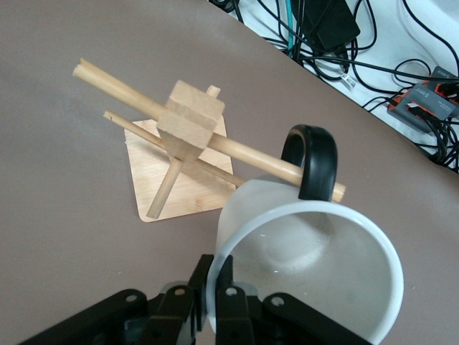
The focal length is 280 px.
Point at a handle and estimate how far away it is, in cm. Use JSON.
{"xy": [310, 146], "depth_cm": 12.5}
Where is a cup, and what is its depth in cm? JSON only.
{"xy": [316, 251], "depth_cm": 19.3}
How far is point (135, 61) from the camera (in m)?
0.448
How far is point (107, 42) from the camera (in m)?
0.441
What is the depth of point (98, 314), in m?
0.102
